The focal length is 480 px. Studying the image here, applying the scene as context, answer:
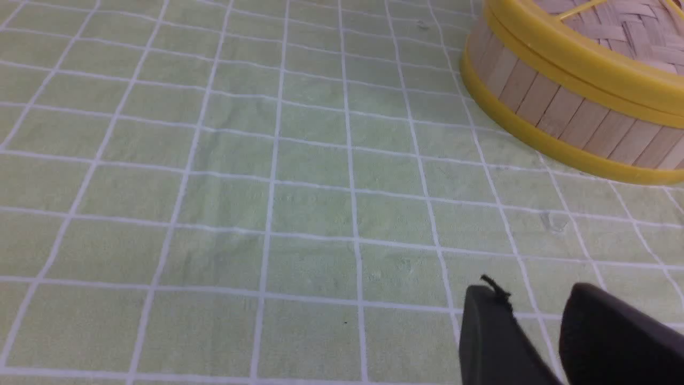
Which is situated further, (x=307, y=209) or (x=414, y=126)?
(x=414, y=126)

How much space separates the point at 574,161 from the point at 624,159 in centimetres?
3.2

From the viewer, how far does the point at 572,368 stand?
0.108m

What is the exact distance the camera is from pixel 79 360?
0.191 meters

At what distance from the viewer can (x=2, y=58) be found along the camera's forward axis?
0.306m

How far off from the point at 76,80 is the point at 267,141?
0.414ft

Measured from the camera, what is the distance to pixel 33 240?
8.77 inches

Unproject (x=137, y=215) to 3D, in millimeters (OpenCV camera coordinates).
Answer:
(-104, 9, 244)

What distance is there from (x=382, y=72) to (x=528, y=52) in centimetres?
11.1

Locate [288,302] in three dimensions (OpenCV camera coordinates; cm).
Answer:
(-2.7, 4.9, 22.8)

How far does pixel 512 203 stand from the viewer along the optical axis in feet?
1.020

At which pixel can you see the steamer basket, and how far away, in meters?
[561, 114], 0.334 meters

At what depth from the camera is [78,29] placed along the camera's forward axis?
34.3 centimetres

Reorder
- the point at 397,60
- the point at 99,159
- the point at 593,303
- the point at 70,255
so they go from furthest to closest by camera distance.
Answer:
the point at 397,60 → the point at 99,159 → the point at 70,255 → the point at 593,303

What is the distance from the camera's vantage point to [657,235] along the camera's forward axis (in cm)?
31.8

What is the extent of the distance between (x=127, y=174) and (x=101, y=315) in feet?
0.279

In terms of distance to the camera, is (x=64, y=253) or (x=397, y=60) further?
(x=397, y=60)

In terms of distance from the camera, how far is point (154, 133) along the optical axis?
0.287m
